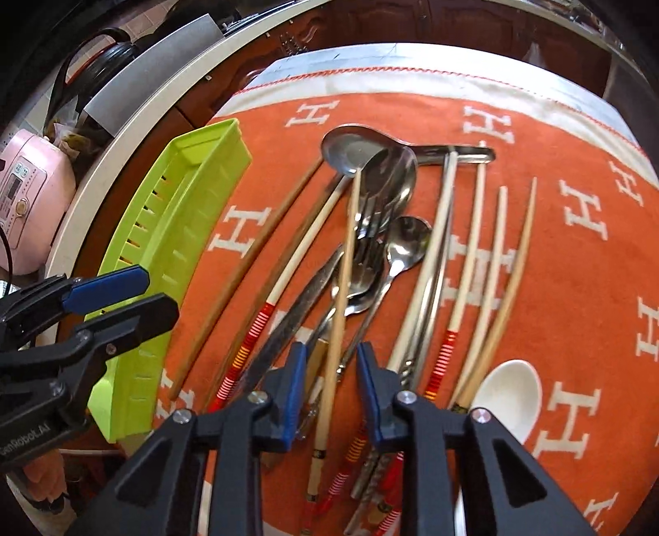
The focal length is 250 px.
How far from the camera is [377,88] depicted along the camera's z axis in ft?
0.683

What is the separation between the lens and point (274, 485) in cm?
11.5

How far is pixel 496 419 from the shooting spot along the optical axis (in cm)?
6.2

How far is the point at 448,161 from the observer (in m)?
0.148

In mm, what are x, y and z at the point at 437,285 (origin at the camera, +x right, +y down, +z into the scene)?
(57, 0, 127)

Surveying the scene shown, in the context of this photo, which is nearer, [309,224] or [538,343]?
[538,343]

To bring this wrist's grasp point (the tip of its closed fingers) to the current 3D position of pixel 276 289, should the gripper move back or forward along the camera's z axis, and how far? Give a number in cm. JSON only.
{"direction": "forward", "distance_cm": 2.5}

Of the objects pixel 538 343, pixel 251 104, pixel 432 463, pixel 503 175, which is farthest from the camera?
pixel 251 104

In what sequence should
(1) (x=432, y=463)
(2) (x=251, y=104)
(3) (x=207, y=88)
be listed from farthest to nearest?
(3) (x=207, y=88), (2) (x=251, y=104), (1) (x=432, y=463)

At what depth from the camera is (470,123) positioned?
0.524ft

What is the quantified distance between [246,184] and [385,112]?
145 millimetres

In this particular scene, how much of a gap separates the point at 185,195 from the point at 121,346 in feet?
0.412

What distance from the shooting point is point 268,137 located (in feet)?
0.733

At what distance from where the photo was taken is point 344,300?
12.8 centimetres

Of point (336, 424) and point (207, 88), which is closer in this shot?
point (336, 424)

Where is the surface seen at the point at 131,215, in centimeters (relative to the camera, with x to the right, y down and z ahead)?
(-21.3, -7.3, 19.9)

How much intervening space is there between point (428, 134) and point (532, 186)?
0.303 feet

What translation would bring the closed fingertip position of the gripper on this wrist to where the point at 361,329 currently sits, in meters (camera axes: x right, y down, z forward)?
(0.015, -0.013, 0.002)

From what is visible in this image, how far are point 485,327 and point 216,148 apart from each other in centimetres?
22.4

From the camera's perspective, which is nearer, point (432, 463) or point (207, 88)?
point (432, 463)

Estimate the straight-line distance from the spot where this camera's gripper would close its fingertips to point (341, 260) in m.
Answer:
0.055

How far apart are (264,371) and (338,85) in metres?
0.304

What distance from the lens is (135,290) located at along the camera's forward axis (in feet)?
0.390

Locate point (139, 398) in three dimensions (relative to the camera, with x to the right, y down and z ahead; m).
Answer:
(-0.153, 0.091, 0.142)

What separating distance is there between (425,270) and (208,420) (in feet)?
0.404

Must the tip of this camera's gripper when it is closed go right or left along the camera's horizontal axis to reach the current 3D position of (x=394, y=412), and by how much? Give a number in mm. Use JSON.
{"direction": "right", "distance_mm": 20}

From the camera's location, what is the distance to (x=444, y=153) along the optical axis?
14.9 centimetres
